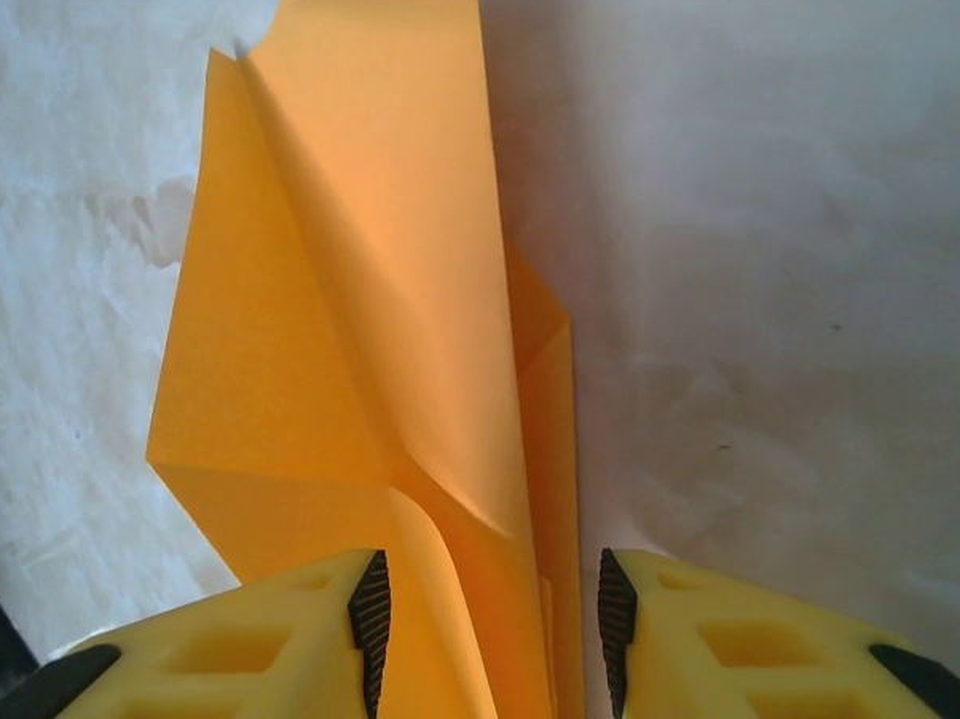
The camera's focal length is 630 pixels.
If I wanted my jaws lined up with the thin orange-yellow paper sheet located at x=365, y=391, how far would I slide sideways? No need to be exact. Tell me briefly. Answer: Approximately 28 mm to the left.
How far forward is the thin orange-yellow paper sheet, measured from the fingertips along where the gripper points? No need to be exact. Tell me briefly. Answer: Approx. 49 mm.
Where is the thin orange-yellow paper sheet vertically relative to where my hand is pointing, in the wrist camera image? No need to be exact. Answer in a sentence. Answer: I'd say 4 mm up.
